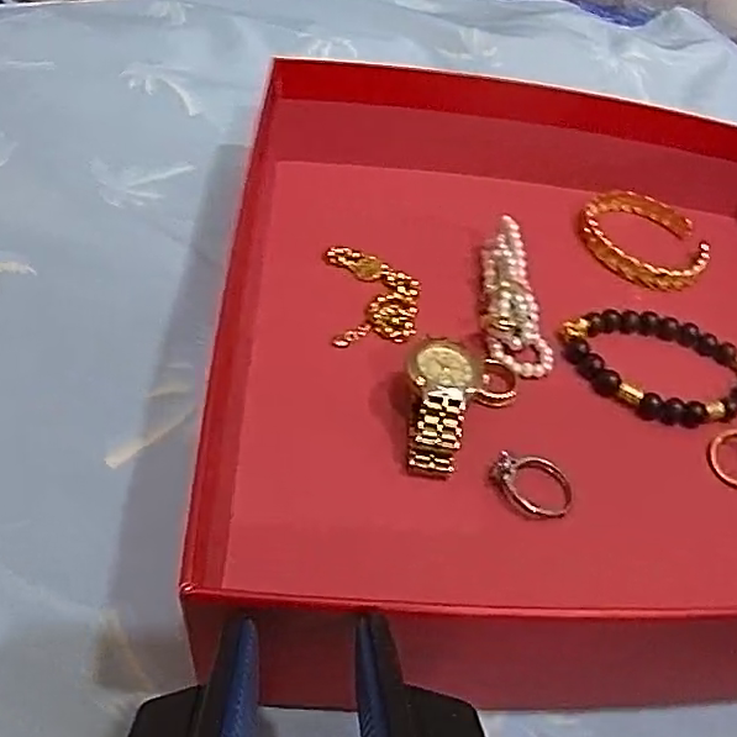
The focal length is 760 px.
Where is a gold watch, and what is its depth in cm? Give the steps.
Pixel: (443, 373)
Endpoints: (443, 475), (445, 338)
Span in the image = √((445 - 443)² + (475 - 338)²) = 137 px
Real span ≈ 3.9 cm
Distance from the camera = focal length · real span / span in the image = 760 · 3.9 / 137 = 21.6 cm
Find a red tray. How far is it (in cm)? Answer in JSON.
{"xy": [451, 557], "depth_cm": 18.8}
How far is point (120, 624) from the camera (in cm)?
17.1
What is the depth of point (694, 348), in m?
0.248
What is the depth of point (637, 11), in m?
0.416
